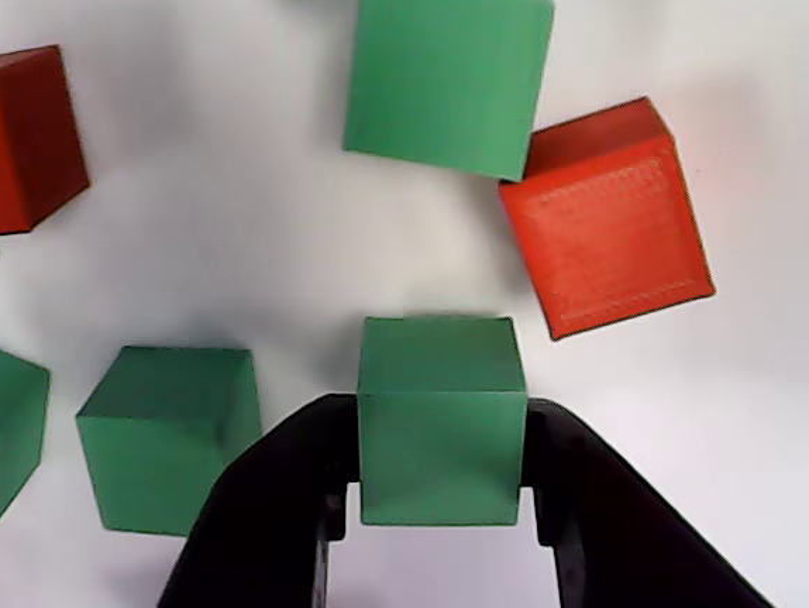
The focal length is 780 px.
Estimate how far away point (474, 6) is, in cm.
8.2
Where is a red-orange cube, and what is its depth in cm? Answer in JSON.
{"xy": [601, 213], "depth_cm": 9.3}
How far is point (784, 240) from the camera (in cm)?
10.9
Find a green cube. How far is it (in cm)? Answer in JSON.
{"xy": [450, 44], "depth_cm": 8.4}
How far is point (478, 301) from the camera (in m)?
0.115
